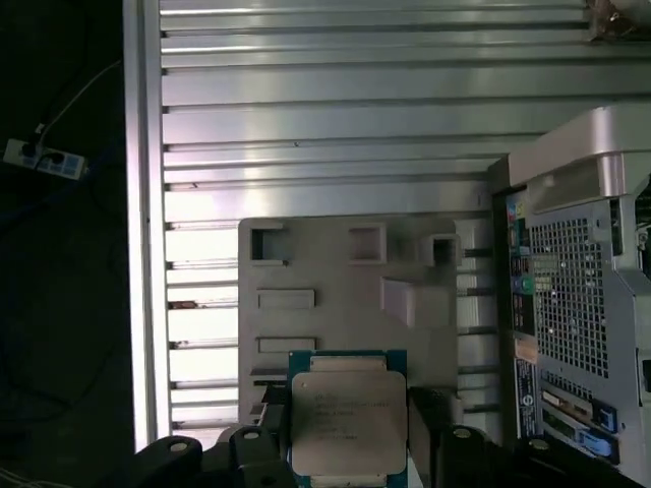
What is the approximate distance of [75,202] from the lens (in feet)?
3.874

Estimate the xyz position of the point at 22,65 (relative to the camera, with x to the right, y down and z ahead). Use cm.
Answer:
(-91.4, -56.0, 121.0)

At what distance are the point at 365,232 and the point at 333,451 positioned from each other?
0.874ft

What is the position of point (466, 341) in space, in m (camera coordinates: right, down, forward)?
(0.145, 0.093, 0.409)

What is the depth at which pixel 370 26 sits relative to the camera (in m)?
0.419

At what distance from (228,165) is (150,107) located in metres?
0.099

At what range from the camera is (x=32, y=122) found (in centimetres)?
120.2

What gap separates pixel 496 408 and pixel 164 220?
1.274 ft

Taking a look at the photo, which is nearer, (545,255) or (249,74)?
(545,255)

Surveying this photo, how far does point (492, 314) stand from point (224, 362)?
27.6 cm

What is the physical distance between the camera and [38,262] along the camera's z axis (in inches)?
46.12

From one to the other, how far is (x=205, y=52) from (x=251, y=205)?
16.7cm

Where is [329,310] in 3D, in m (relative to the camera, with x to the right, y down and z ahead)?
(0.005, 0.060, 0.400)

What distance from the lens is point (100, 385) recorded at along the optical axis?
3.837 ft

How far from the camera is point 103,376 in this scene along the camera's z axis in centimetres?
116.9

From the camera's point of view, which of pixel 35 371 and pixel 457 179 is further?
pixel 35 371

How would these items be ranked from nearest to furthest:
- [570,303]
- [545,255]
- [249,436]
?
[249,436]
[570,303]
[545,255]

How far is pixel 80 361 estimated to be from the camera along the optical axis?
1.172m

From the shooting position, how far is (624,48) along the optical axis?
427 millimetres

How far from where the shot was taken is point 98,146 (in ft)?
3.921

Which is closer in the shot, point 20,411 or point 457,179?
point 457,179

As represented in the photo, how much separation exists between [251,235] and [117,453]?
113.8 cm

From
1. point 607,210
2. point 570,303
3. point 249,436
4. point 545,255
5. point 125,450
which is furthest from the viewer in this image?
point 125,450
